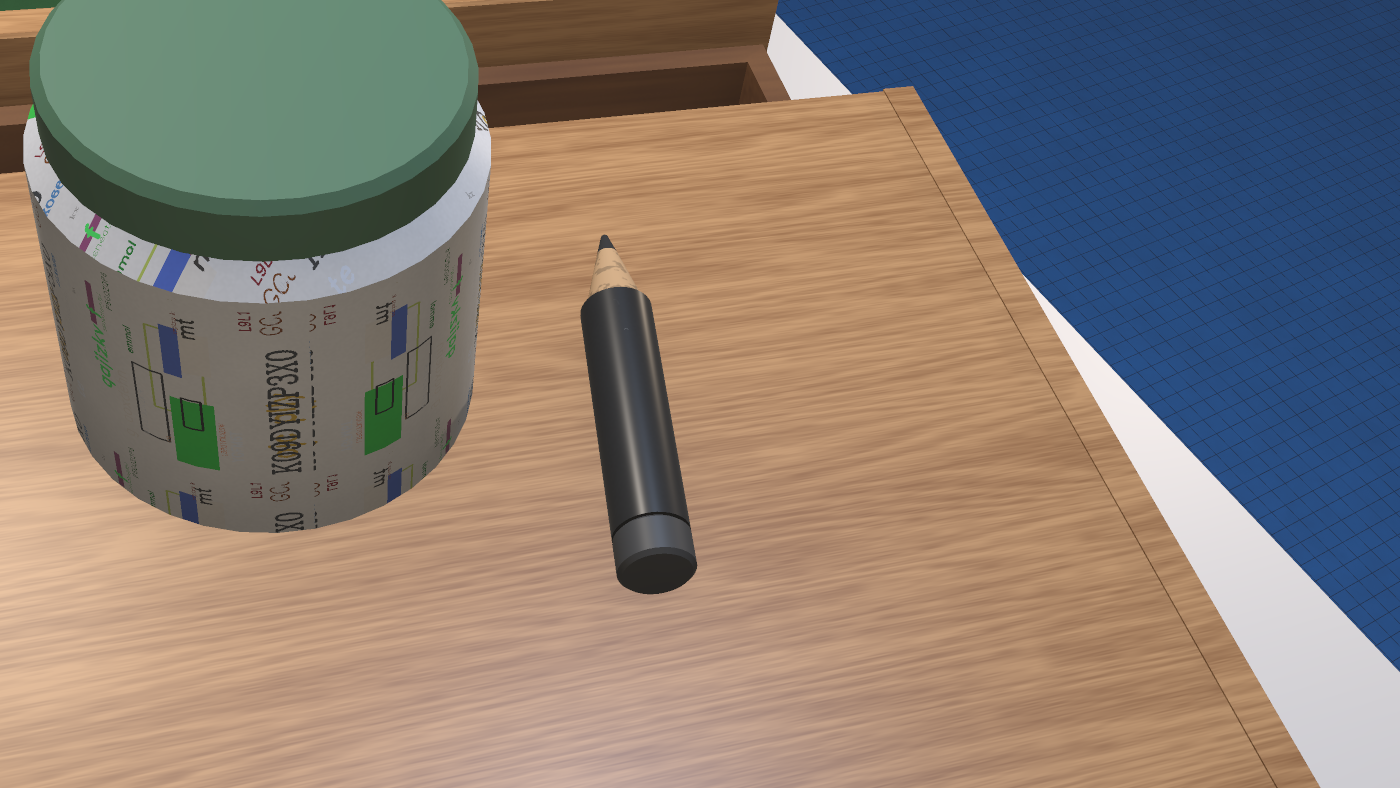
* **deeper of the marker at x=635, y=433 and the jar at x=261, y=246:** marker
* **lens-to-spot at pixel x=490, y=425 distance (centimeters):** 39.2
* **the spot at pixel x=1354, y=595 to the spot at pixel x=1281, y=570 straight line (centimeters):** 87.0
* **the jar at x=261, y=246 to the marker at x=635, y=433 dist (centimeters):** 10.5
